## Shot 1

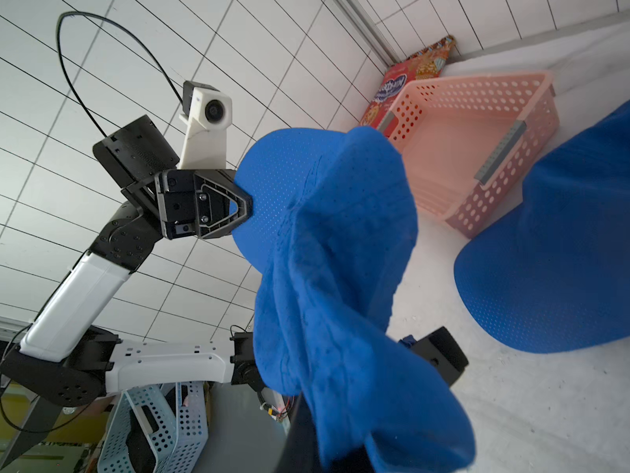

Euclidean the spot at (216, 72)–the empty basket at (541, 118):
635mm
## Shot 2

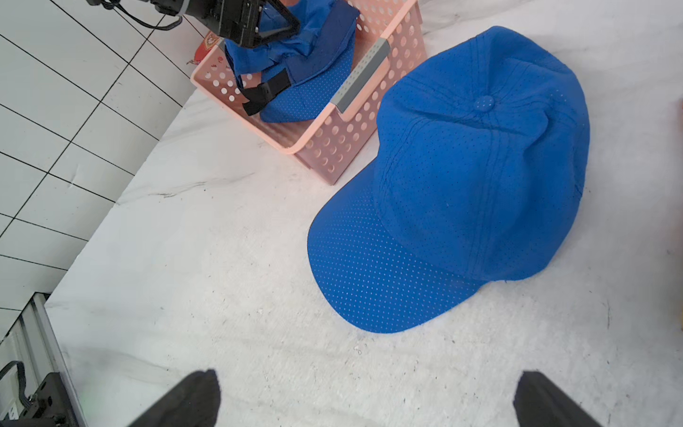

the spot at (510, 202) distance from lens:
205mm
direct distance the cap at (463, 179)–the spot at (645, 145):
163mm
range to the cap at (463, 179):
212mm
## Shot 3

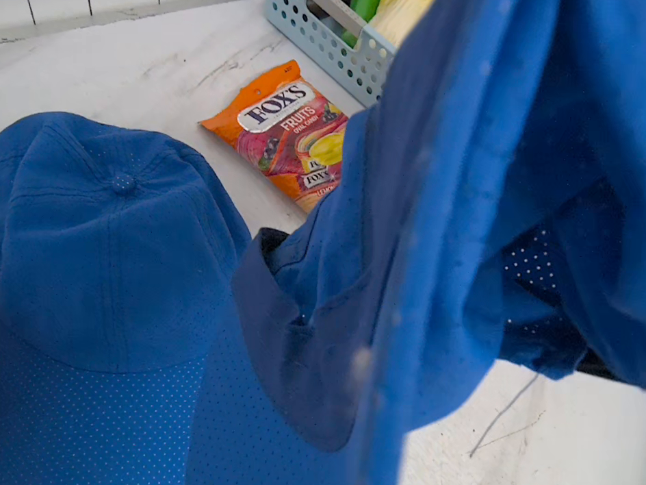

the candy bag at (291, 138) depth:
449mm
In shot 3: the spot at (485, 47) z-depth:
65mm
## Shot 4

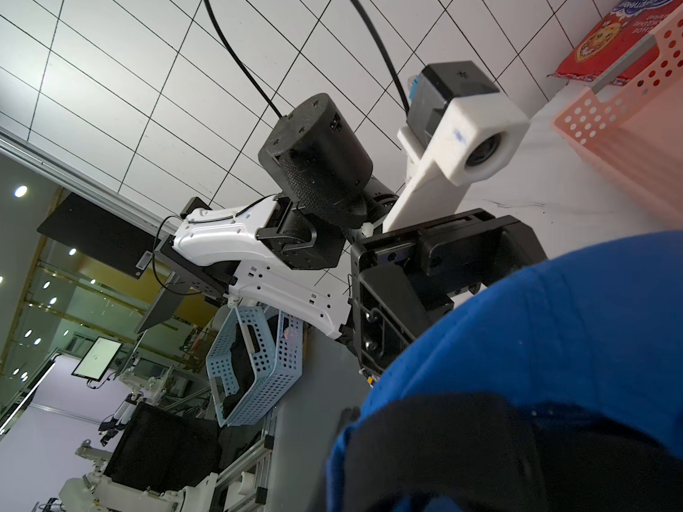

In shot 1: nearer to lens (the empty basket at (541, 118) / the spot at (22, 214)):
the empty basket at (541, 118)
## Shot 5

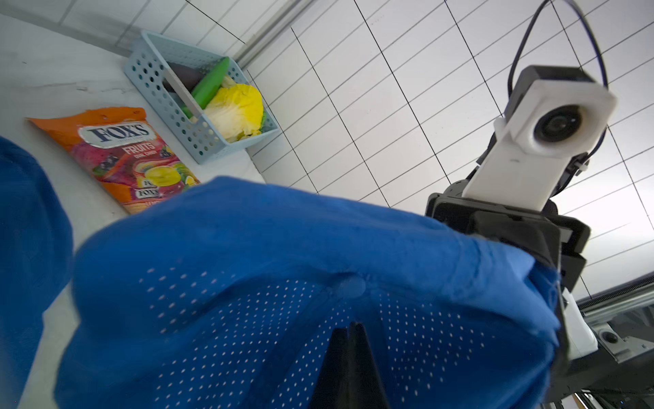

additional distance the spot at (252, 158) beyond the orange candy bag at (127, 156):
417mm
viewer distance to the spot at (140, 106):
395mm
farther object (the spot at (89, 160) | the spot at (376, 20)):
the spot at (376, 20)
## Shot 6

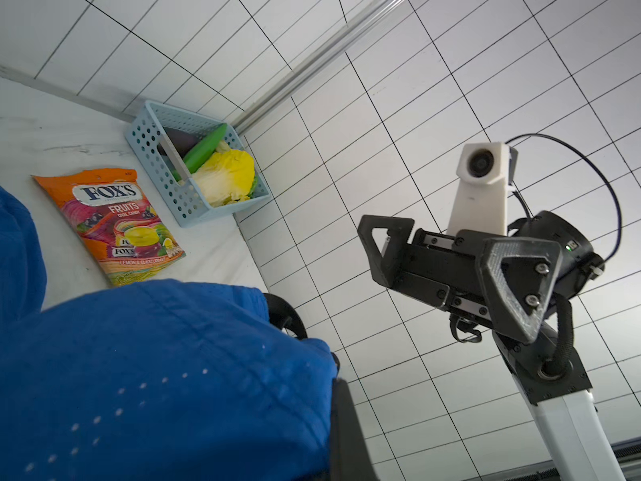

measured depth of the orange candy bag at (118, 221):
369mm
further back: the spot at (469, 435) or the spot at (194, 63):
the spot at (469, 435)
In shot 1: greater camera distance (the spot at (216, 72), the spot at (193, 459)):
the spot at (193, 459)
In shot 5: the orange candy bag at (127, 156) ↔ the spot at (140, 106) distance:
144mm
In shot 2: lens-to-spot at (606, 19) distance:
289mm
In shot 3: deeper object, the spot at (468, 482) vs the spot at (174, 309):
the spot at (468, 482)
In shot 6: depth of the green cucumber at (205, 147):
602mm
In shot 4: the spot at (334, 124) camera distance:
236mm
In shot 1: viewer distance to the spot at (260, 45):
642mm
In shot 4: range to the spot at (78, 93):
610mm
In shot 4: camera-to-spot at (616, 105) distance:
407mm
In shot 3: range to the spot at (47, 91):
428mm
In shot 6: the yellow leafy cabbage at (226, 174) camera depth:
573mm
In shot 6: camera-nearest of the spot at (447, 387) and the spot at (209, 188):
the spot at (209, 188)
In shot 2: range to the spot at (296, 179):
415mm
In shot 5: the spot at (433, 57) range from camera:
566mm
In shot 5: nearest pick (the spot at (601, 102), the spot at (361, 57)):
the spot at (601, 102)
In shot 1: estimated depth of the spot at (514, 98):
378mm
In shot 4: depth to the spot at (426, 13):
544mm
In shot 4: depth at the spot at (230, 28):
556mm
